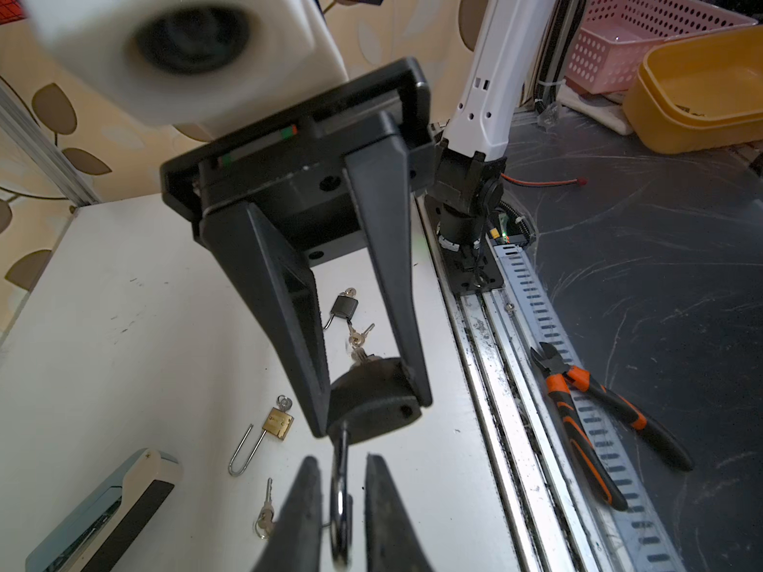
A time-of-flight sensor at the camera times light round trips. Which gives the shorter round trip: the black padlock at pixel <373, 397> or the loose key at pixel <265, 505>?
the black padlock
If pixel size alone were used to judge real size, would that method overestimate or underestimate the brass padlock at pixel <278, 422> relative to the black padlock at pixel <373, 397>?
underestimate
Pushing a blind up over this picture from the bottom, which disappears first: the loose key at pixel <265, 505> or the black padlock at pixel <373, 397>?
the loose key
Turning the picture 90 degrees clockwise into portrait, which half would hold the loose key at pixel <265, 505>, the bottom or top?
top
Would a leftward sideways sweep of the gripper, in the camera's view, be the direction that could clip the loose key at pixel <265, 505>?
yes
